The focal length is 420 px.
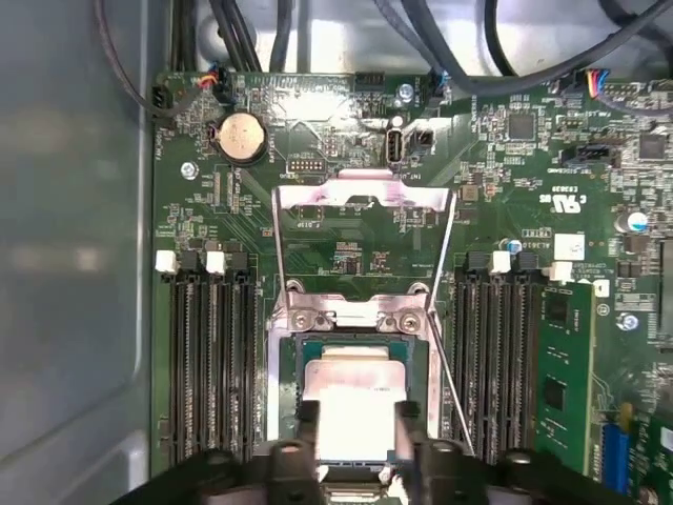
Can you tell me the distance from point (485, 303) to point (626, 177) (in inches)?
3.33

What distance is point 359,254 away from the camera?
184 mm

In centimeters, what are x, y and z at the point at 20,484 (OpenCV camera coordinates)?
(-8.6, 6.2, 11.4)

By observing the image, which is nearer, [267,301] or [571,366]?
[571,366]

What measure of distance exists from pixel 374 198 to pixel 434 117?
44 mm

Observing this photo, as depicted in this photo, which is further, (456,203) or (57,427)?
(456,203)

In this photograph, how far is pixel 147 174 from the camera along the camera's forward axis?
0.181 meters

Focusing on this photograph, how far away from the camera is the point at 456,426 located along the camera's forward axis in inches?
7.20

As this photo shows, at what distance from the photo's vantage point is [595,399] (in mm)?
184

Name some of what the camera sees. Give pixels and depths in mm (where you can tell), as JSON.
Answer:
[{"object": "thin wire locking lever", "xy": [451, 382]}, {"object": "coin cell battery", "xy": [241, 136], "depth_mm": 178}, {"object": "cpu cover", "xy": [363, 194], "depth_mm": 179}]

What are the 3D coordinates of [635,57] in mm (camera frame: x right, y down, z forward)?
(141, -93, 193)

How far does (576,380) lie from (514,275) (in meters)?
0.047

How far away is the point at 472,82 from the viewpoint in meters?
0.167

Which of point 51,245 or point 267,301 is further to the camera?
point 267,301

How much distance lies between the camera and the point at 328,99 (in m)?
0.184

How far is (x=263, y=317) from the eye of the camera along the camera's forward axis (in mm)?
183

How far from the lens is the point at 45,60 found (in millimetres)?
119

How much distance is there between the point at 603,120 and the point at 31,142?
0.216 m
